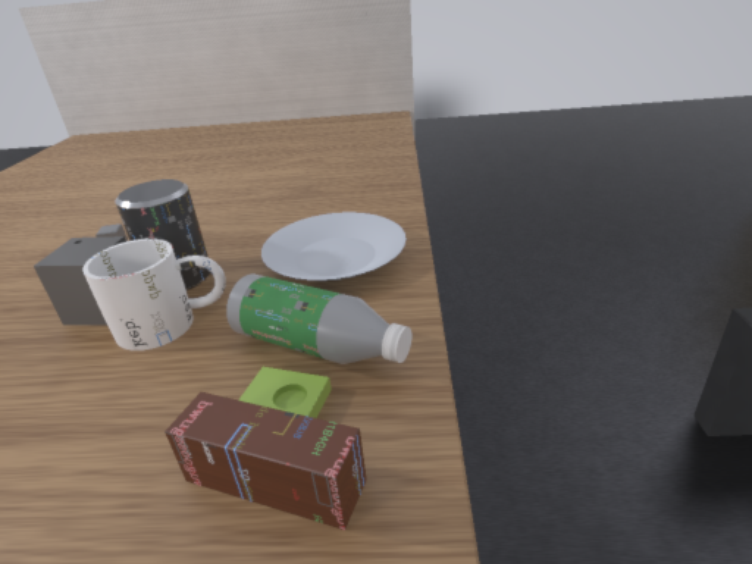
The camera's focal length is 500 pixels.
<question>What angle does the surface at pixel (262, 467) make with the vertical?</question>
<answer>0°</answer>
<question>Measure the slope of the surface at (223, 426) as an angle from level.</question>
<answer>0°</answer>
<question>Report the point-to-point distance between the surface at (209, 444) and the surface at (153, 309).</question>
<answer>197 millimetres</answer>
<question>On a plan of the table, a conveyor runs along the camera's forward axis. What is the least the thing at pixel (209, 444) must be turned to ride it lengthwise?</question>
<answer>67°</answer>
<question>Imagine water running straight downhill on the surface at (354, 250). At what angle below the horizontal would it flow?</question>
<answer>0°</answer>
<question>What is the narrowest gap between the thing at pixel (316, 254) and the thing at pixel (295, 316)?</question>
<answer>36 millimetres</answer>
